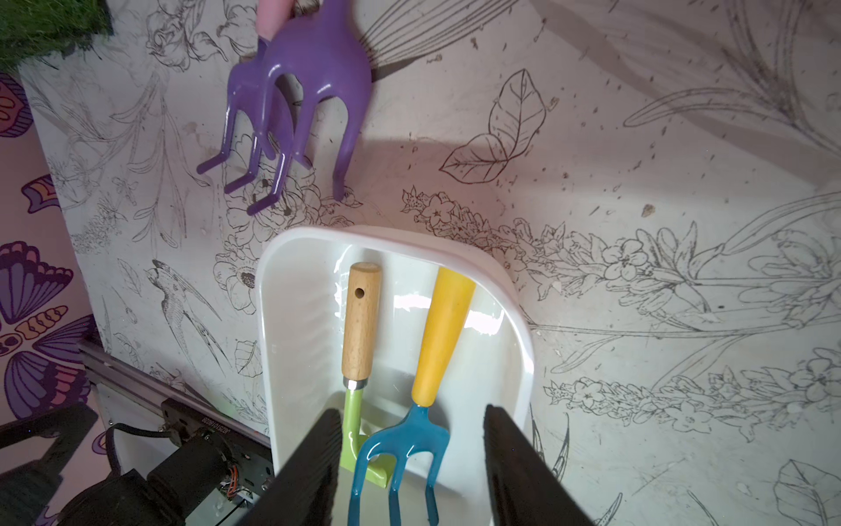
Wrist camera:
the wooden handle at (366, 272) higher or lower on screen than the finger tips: Higher.
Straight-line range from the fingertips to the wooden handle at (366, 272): 120mm.
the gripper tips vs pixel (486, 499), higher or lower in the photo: Higher.
